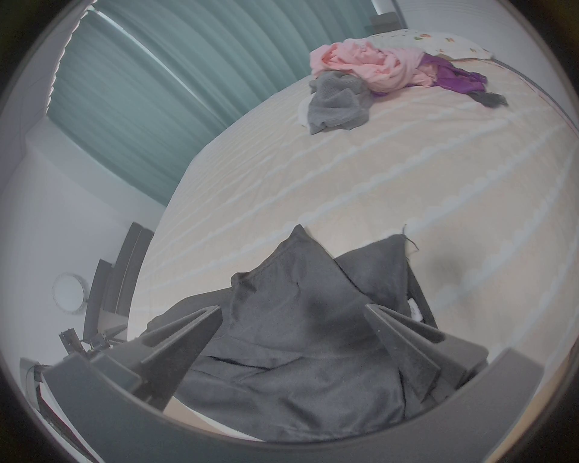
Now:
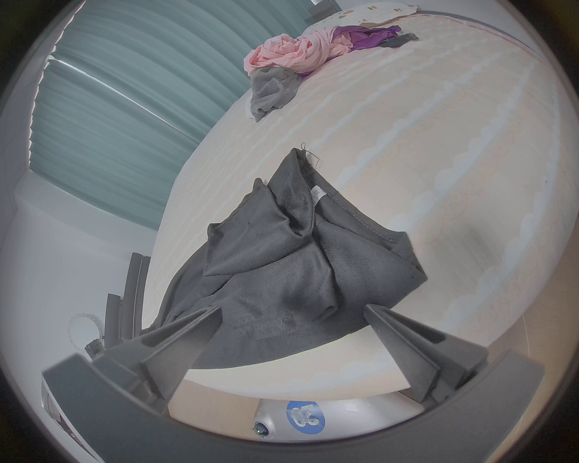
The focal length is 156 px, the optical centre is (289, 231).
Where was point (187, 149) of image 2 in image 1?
[212, 132]
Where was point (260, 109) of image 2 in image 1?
[323, 123]
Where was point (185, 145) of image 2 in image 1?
[211, 127]
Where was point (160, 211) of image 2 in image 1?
[170, 186]
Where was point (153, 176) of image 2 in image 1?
[171, 150]
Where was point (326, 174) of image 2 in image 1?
[423, 284]
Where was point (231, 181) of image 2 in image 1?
[274, 211]
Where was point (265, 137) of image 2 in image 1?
[330, 168]
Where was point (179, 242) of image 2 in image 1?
[189, 252]
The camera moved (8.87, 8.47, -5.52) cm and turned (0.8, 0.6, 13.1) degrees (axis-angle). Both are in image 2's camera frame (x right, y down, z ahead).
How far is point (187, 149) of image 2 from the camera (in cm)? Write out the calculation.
Same point in image 1: (212, 132)
Lens distortion: too large to triangulate
Depth: about 134.3 cm
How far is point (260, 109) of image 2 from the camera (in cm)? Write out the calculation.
Same point in image 1: (323, 123)
Lens distortion: too large to triangulate
Depth: about 33.2 cm
